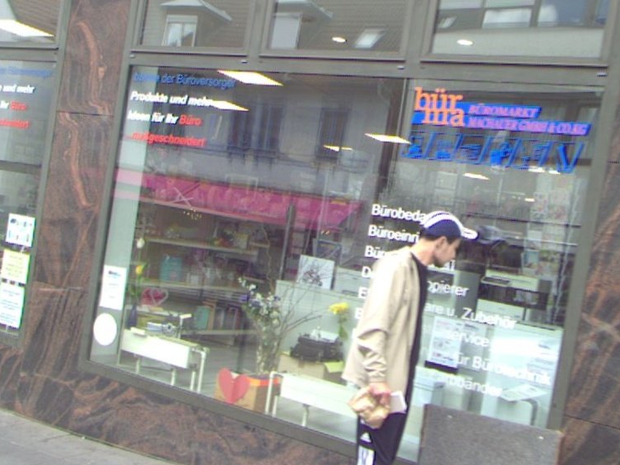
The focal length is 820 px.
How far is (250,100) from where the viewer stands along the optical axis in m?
11.3

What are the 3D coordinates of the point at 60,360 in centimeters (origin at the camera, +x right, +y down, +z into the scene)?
(-179, 88, 579)

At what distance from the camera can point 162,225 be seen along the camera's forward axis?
7.32m

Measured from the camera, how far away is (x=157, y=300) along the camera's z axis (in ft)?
19.7

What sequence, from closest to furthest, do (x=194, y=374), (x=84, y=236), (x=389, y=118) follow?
(x=194, y=374)
(x=84, y=236)
(x=389, y=118)

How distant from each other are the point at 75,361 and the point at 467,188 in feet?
11.7

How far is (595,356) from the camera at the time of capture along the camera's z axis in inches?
154

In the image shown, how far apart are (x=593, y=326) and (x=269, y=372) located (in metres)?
2.62

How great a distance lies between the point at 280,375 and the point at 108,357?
1.27m

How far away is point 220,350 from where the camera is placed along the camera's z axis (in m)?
7.61

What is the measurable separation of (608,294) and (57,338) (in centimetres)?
377

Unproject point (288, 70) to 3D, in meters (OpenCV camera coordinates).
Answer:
(-0.13, -0.93, 4.96)

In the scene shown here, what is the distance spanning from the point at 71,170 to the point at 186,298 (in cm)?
217

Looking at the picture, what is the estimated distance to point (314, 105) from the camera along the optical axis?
10660 millimetres

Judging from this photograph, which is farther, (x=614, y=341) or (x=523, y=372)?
(x=523, y=372)

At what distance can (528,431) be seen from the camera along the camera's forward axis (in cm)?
396

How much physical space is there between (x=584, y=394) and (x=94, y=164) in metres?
3.60

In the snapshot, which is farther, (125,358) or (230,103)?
(230,103)

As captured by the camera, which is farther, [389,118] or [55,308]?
[389,118]

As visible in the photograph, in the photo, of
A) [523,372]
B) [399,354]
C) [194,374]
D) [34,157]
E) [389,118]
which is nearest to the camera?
[399,354]

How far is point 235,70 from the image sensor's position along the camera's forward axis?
5.14 meters

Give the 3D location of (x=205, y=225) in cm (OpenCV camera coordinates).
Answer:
(-99, -6, 779)

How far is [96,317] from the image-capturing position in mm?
5663
